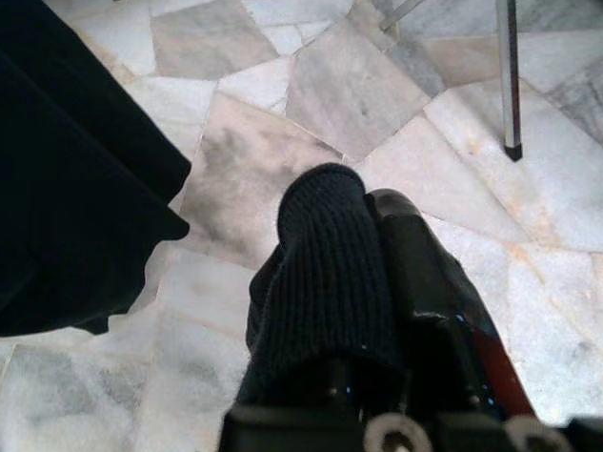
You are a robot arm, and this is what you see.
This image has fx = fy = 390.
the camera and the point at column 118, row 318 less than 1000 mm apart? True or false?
True
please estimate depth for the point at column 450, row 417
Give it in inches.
2.5 in, roughly.
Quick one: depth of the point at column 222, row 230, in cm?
Maybe 75.8 cm.
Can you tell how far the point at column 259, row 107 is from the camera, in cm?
Roughly 86.0 cm.
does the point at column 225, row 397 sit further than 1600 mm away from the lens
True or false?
False
